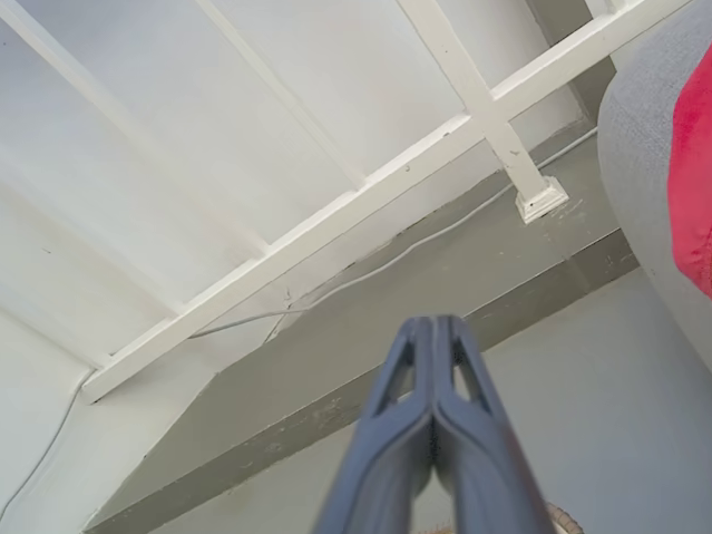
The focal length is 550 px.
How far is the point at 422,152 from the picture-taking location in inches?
29.87

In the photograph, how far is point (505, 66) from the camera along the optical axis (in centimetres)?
95.4

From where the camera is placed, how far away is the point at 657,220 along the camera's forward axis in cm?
34.1

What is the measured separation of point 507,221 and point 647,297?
254 millimetres

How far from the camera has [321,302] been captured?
1.075 m

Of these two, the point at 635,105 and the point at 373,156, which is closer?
the point at 635,105

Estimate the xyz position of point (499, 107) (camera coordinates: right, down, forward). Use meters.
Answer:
(0.194, -0.214, 0.721)

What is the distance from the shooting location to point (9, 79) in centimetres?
97.6

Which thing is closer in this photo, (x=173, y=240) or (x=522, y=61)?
(x=522, y=61)

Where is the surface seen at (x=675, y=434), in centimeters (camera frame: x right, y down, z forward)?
(32.3, 16.9, 51.0)

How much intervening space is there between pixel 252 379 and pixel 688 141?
2.924 ft

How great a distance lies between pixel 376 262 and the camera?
3.402ft

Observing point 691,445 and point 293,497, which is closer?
point 691,445

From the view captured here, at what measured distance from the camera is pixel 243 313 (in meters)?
1.136

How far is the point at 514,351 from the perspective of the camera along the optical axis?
732 millimetres

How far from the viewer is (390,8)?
900 mm

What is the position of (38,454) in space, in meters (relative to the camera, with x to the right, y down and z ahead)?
(-0.557, 0.331, 0.993)

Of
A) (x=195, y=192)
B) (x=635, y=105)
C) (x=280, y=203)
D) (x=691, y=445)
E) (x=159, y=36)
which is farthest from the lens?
(x=280, y=203)

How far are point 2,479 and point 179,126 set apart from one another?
68.4 centimetres

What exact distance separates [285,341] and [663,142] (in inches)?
32.45

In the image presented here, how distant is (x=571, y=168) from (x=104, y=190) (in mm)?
837

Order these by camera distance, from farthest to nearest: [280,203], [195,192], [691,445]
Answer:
1. [280,203]
2. [195,192]
3. [691,445]

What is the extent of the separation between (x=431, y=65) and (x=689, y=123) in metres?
0.721
